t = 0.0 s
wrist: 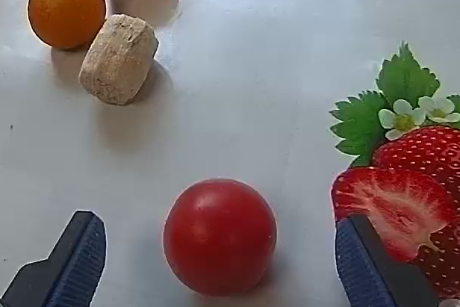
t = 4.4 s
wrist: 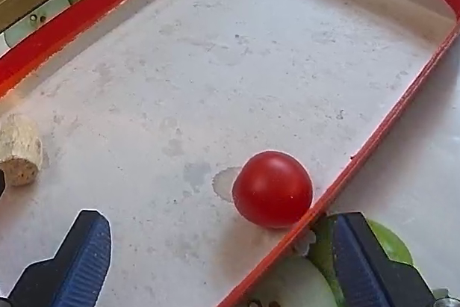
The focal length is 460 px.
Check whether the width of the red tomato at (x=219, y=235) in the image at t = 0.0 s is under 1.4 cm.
Nope.
